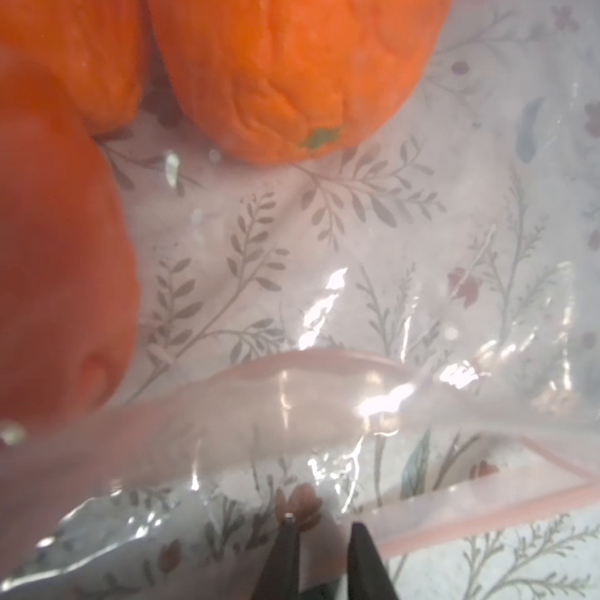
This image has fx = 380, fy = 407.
Q1. What is the two-direction offset between the gripper axis and the orange at column 293, row 66? (in millimeters)
A1. Left 6mm; up 98mm

Q2. How far is the orange at column 293, row 66 beyond where the jaws currently end, along the gripper axis? (in millimeters)
A2. Approximately 34mm

